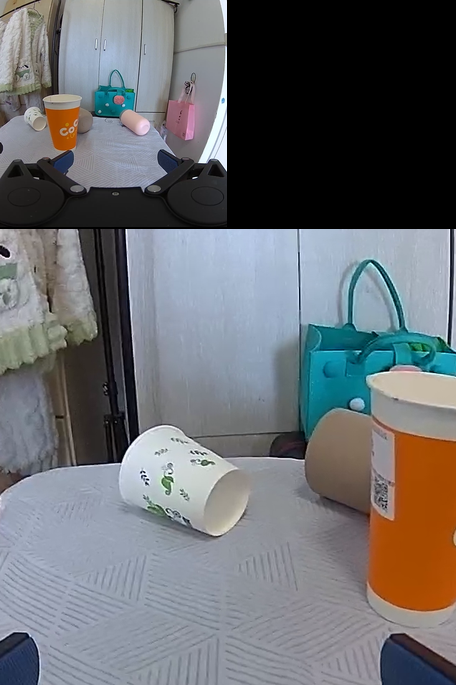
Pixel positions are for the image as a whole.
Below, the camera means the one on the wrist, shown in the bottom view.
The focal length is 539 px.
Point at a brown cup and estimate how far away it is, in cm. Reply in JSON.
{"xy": [338, 462], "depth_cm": 40.1}
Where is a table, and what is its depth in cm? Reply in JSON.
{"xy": [198, 630], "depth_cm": 29.9}
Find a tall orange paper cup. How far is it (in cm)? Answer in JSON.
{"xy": [435, 502], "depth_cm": 25.2}
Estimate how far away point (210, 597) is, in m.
0.327
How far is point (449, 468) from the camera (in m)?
0.242
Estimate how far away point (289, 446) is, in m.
1.021
